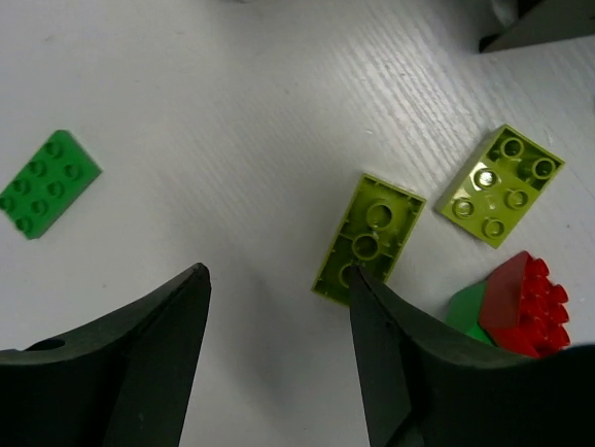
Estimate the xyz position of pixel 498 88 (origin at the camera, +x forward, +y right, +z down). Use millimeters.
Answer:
(191, 96, -64)

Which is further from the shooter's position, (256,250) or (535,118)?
(256,250)

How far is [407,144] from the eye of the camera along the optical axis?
203mm

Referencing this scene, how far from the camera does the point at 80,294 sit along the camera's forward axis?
0.828ft

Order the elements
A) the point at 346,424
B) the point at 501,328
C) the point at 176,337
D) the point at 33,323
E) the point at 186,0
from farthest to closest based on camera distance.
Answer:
the point at 33,323 → the point at 346,424 → the point at 186,0 → the point at 501,328 → the point at 176,337

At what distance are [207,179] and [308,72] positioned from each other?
0.258 ft

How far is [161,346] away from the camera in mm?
97

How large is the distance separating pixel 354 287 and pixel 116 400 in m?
0.08

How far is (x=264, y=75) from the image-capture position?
20.9cm

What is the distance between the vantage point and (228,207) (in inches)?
8.86

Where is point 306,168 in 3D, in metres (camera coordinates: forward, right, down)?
(0.214, 0.005, -0.029)

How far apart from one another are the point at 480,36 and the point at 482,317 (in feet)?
0.42

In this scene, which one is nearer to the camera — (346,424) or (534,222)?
(534,222)

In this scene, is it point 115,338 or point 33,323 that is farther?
point 33,323

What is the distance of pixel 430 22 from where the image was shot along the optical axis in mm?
191

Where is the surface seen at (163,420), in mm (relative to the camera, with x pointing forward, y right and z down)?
(99, -33, 49)

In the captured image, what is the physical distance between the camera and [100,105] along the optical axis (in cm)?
22.7

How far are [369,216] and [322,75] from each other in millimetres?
75

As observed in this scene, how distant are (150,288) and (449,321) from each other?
0.17 meters

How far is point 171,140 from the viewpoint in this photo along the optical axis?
0.22m

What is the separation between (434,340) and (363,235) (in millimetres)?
114

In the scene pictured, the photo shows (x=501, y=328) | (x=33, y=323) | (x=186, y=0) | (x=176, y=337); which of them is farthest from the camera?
(x=33, y=323)

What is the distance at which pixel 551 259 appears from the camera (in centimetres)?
20.1
